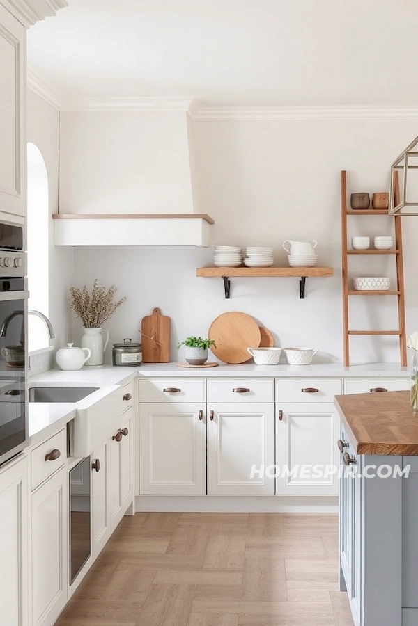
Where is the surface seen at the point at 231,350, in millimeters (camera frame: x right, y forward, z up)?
(152, 4719, -256)

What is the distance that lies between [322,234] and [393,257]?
0.51 meters

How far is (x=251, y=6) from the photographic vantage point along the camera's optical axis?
2.97m

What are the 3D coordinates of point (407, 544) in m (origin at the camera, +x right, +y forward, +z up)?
(0.63, 2.22, -0.74)

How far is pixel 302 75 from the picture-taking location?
394 centimetres

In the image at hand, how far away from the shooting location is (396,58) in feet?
12.0

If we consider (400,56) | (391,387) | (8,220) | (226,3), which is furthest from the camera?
(391,387)

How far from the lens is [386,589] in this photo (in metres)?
2.21

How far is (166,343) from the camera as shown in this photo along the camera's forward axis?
4.78 m

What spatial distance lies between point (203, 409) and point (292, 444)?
0.59 m

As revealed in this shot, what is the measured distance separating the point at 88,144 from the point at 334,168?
5.38 feet

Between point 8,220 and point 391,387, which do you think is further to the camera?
point 391,387

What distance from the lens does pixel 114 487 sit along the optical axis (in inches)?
148

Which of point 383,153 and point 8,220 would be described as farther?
point 383,153

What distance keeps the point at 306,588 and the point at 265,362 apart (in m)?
1.61

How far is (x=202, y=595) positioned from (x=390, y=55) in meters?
2.83

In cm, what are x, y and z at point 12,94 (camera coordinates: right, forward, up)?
(-64, 229, 72)

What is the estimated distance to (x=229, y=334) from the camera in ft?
15.5

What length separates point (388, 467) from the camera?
7.18 feet

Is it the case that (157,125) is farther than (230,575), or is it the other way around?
(157,125)

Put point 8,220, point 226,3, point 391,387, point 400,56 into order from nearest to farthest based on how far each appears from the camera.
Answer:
point 8,220, point 226,3, point 400,56, point 391,387

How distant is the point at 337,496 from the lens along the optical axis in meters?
4.38

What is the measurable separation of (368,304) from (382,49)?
1780 mm
